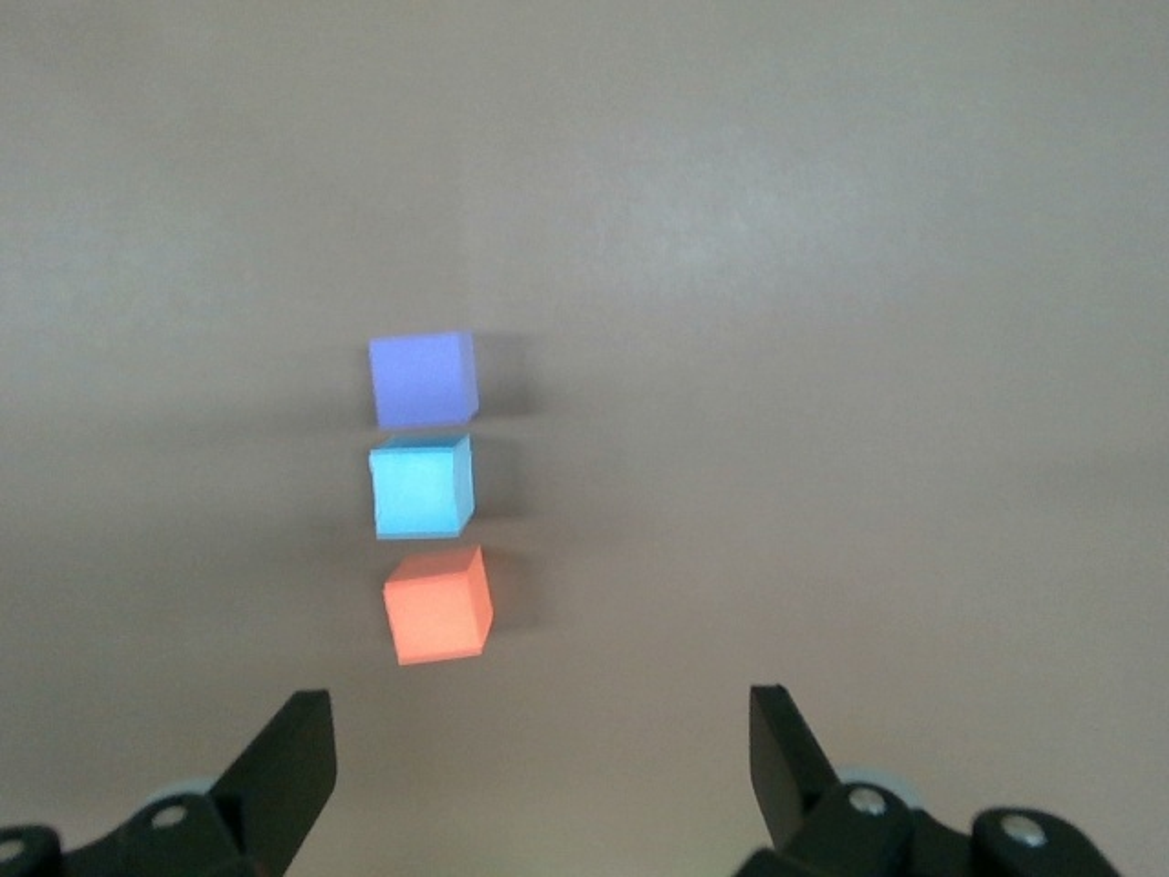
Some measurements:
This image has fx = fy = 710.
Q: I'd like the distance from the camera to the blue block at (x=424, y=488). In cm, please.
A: 49.3
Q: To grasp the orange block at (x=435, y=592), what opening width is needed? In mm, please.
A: 76
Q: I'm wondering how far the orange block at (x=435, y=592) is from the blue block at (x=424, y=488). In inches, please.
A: 3.1
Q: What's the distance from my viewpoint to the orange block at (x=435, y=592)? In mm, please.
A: 512
